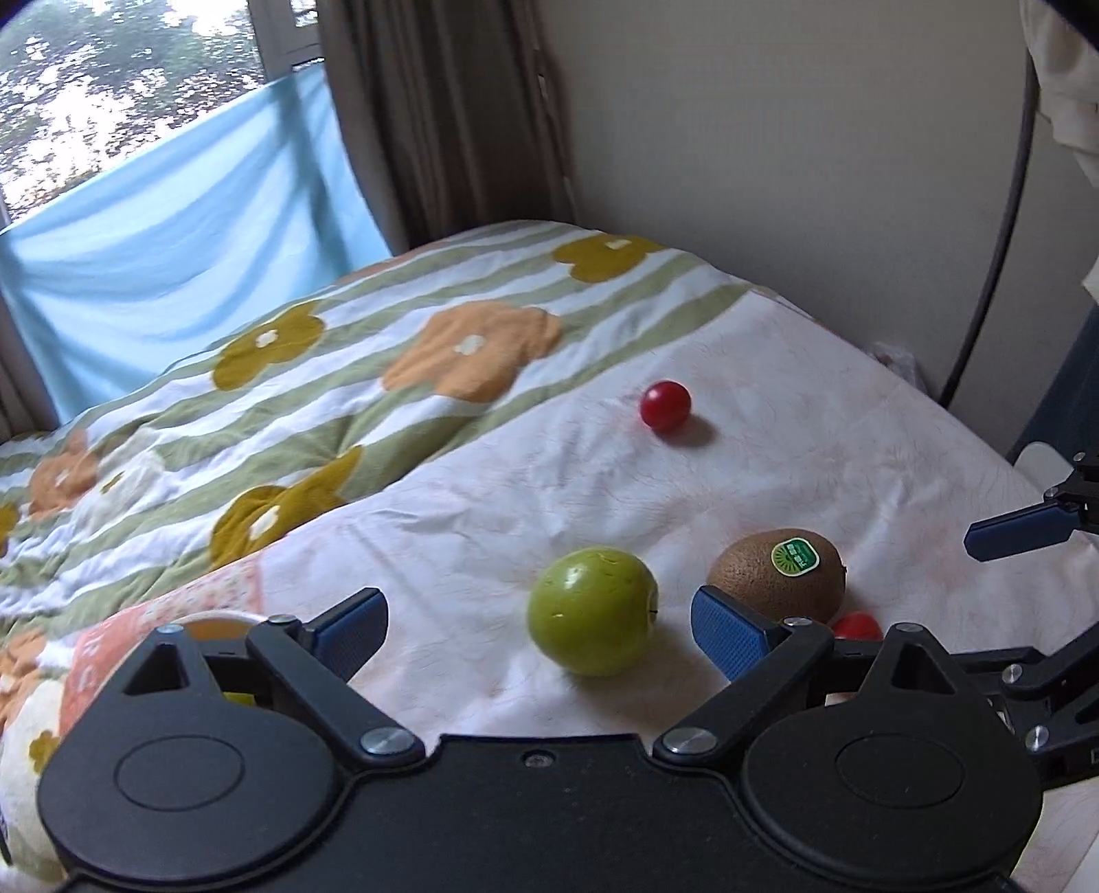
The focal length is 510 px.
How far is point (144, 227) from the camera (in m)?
0.942
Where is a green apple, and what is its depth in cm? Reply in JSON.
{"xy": [591, 610], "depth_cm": 18.9}
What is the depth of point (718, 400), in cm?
32.5
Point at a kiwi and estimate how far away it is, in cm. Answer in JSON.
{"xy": [780, 574], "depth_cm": 19.3}
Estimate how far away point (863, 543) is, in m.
0.229
